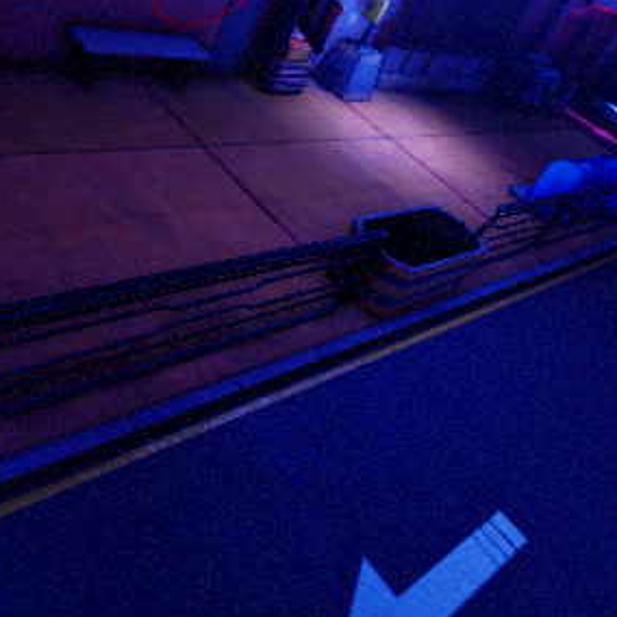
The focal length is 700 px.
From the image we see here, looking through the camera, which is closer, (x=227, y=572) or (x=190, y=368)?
(x=227, y=572)

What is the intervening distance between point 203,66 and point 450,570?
9254mm

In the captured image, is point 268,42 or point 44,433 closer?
point 44,433

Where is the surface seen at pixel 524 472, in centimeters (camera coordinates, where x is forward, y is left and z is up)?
(837, -232, -175)

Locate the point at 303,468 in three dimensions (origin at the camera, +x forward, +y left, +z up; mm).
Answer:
(6827, 100, -1461)

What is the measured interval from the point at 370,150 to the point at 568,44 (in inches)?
608

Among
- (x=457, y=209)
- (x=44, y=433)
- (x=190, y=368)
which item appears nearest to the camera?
(x=44, y=433)

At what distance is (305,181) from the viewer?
10.9 meters

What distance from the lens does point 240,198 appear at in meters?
9.56

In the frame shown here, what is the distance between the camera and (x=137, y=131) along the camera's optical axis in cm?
966

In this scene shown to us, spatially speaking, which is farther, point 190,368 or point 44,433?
point 190,368

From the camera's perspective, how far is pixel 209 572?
560 cm

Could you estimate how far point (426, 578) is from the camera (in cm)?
661

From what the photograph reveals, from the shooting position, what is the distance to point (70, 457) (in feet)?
18.0

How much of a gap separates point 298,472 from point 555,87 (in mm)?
16881

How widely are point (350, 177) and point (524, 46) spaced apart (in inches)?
488

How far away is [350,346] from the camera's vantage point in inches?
324

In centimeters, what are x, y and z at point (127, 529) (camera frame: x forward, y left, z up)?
(550, 144, -168)

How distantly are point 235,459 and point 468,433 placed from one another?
3.09 meters

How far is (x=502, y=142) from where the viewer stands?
17.1 meters

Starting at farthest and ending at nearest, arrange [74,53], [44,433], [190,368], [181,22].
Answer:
[181,22] > [74,53] > [190,368] > [44,433]

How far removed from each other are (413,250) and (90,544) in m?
5.29

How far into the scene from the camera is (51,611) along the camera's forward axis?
481 cm
